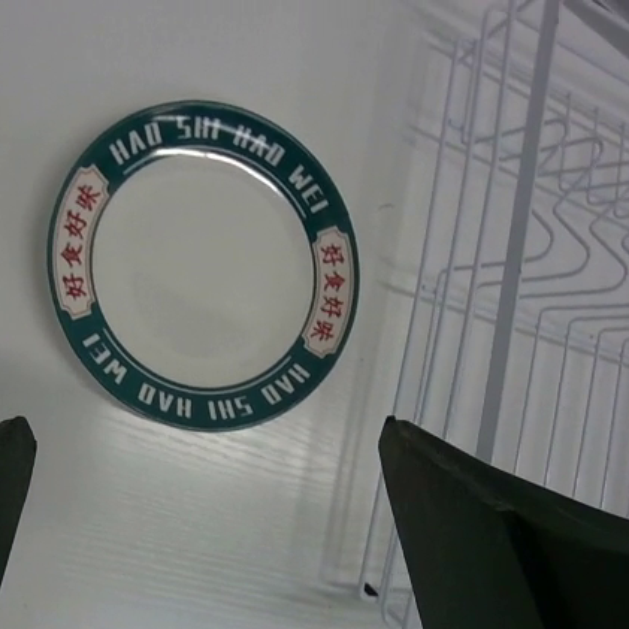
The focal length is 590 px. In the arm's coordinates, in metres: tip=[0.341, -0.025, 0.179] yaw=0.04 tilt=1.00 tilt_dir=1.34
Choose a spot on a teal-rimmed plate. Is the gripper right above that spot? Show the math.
Teal-rimmed plate: at (202, 269)
Spot straight below the gripper: (89, 419)
Error right in the image ≈ 0.060 m
Error up in the image ≈ 0.083 m
Image right, in the arm's axes = (cos(yaw), sin(yaw)) = (cos(0.04), sin(0.04)) = (0.999, 0.040)
Image up, in the arm's axes = (-sin(yaw), cos(yaw)) = (-0.040, 0.999)
Move = error right × image right + error up × image up = 0.060 × (0.999, 0.040) + 0.083 × (-0.040, 0.999) = (0.057, 0.085) m
New position = tip + move = (0.341, -0.025) + (0.057, 0.085) = (0.398, 0.060) m
Distance to move = √(0.057² + 0.085²) = 0.102 m
Lined up (within 0.02 m)? 0.102 ≥ 0.02, so no
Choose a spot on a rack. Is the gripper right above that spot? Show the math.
Rack: at (513, 254)
Spot straight below the gripper: (89, 419)
Error right in the image ≈ 0.299 m
Error up in the image ≈ 0.112 m
Image right, in the arm's axes = (cos(yaw), sin(yaw)) = (cos(0.04), sin(0.04)) = (0.999, 0.040)
Image up, in the arm's axes = (-sin(yaw), cos(yaw)) = (-0.040, 0.999)
Move = error right × image right + error up × image up = 0.299 × (0.999, 0.040) + 0.112 × (-0.040, 0.999) = (0.294, 0.124) m
New position = tip + move = (0.341, -0.025) + (0.294, 0.124) = (0.635, 0.099) m
Distance to move = √(0.294² + 0.124²) = 0.319 m
Lined up (within 0.02 m)? 0.319 ≥ 0.02, so no
